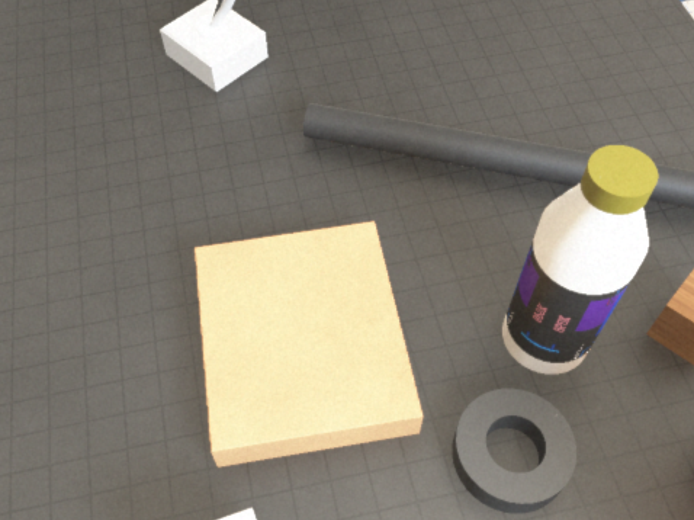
[request] At what distance from the camera does the box at (302, 344) appear?
(A) 42.8cm (B) 23.9cm
[reply] (A)
[request] Report the depth difference of the spot at pixel (254, 244) with respect to the spot at pixel (609, 265).
(A) 5.5cm (B) 7.8cm (C) 11.3cm (D) 16.2cm
[reply] (C)
[request] Which lies at a shorter distance from the camera: the spot at pixel (680, 153) or the bottle at (581, 262)?
(A) the bottle at (581, 262) (B) the spot at pixel (680, 153)
[reply] (A)
